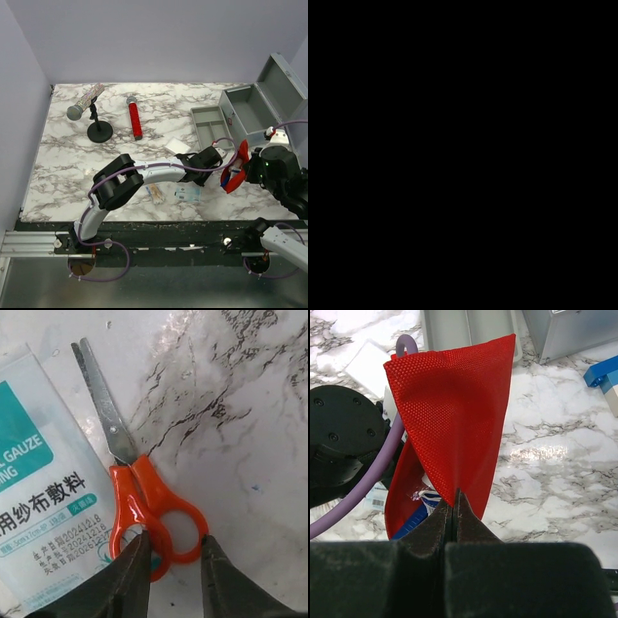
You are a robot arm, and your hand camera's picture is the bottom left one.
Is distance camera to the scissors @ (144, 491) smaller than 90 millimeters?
no
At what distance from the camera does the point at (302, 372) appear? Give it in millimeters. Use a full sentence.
The estimated depth of the point at (302, 372) from the camera is 139 millimeters.
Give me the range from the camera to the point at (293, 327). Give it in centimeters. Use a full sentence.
The point at (293, 327) has a depth from the camera of 13.6 centimeters.
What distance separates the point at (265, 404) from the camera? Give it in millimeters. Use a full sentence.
Relative to the camera, the point at (265, 404) sits at a depth of 141 millimeters.
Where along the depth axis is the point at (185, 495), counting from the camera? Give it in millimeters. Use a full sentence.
Relative to the camera, the point at (185, 495) sits at a depth of 148 millimeters.
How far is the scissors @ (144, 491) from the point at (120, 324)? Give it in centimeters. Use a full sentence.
Measured in 3D, the distance from the scissors @ (144, 491) to the point at (120, 324) is 6.0 centimeters.
